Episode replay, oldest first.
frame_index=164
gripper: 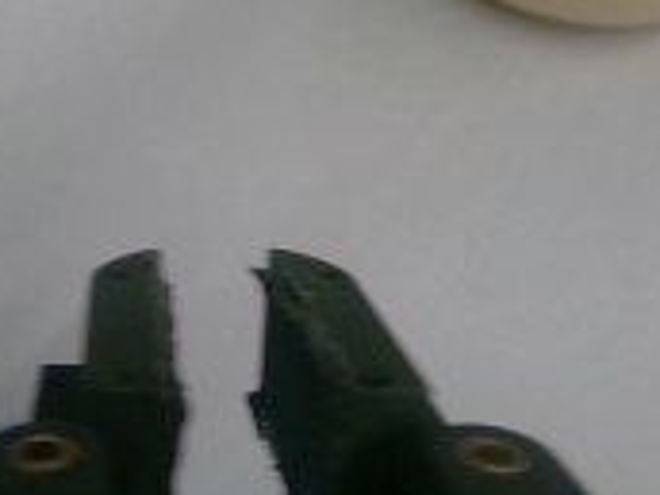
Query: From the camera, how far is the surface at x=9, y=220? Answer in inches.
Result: 6.8 in
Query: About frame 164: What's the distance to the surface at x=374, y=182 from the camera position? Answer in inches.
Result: 7.7 in
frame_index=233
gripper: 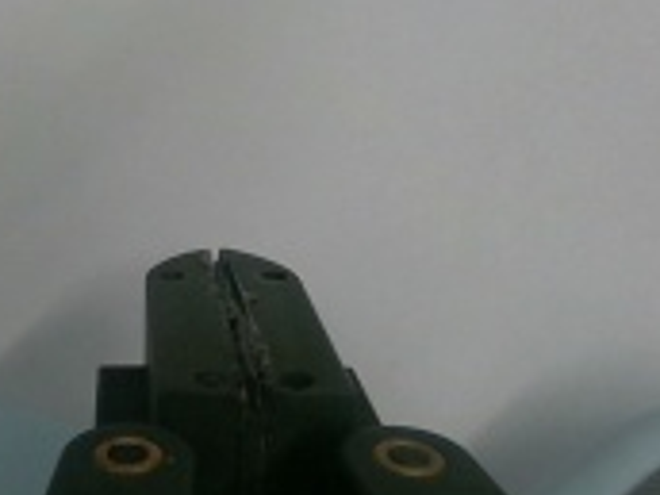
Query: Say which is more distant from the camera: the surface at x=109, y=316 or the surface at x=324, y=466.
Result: the surface at x=109, y=316
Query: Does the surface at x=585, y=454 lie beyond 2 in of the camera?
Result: yep
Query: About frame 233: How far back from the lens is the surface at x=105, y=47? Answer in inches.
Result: 5.5 in
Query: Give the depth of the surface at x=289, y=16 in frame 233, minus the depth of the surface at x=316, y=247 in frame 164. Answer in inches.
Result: -1.4 in
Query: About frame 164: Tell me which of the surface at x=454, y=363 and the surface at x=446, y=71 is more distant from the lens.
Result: the surface at x=446, y=71
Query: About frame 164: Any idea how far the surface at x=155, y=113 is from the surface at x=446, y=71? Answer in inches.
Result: 2.8 in
